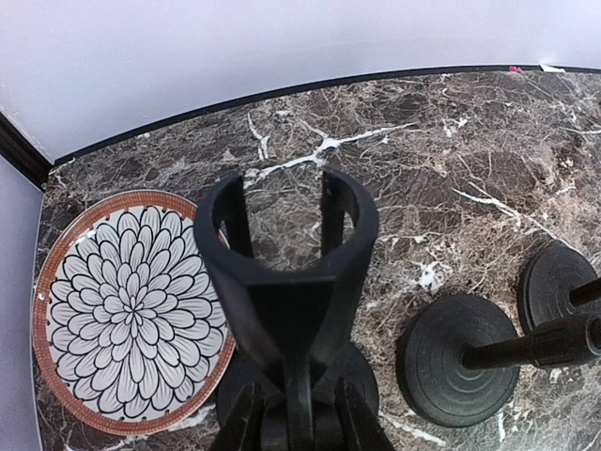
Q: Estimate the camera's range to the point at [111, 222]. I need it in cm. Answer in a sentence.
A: The point at [111, 222] appears at a camera distance of 27.1 centimeters.
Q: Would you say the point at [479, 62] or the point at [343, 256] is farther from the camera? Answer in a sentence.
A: Of the point at [479, 62] and the point at [343, 256], the one farther from the camera is the point at [479, 62].
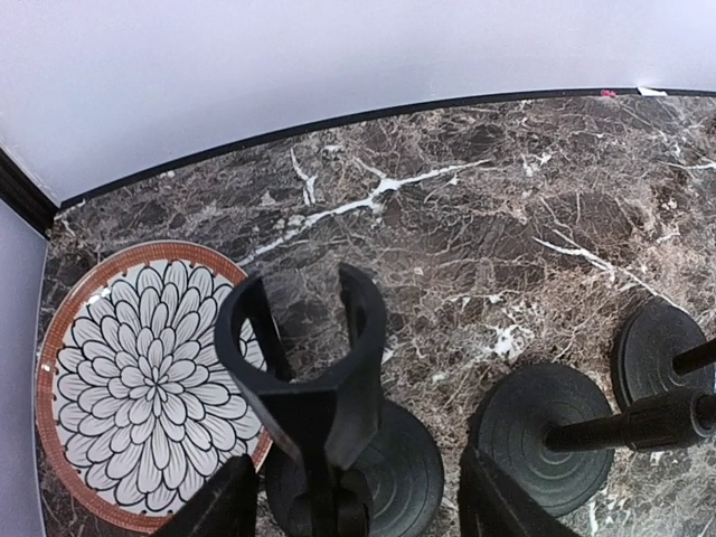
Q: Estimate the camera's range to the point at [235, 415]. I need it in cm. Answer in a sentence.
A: The point at [235, 415] appears at a camera distance of 23.3 centimeters.
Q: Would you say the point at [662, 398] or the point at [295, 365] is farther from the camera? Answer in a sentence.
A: Of the point at [662, 398] and the point at [295, 365], the one farther from the camera is the point at [295, 365].
